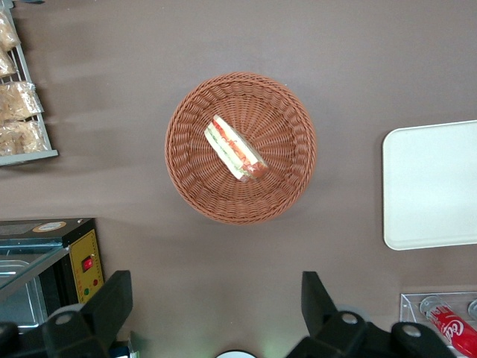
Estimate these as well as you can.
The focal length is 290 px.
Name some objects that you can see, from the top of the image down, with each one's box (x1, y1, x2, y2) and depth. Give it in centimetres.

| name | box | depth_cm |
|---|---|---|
| gray wire rack | [0, 0, 58, 166] | 58.6 |
| brown wicker basket | [165, 72, 317, 224] | 58.3 |
| packaged bread | [0, 81, 42, 124] | 58.0 |
| wrapped sandwich | [204, 115, 268, 182] | 49.7 |
| packaged bread | [0, 120, 48, 156] | 59.1 |
| white rectangular tray | [383, 121, 477, 250] | 60.0 |
| black yellow toaster oven | [0, 218, 104, 331] | 50.9 |
| red soda bottle | [420, 296, 477, 358] | 57.7 |

